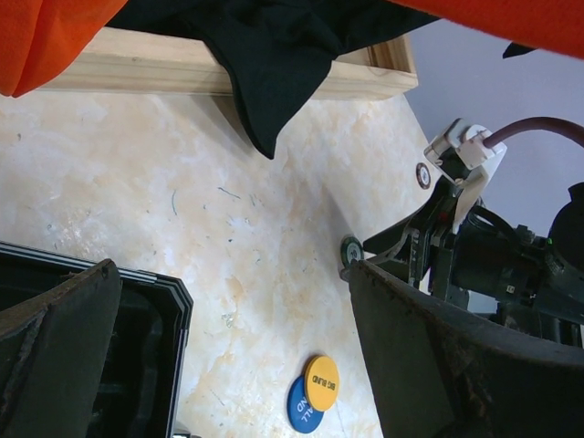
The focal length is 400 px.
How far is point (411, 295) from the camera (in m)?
0.10
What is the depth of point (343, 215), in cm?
43.0
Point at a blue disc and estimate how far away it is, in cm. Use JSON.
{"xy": [306, 417], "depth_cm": 34.3}
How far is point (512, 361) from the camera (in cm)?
6.2
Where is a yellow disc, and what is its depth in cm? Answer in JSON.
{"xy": [322, 379], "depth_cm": 35.8}
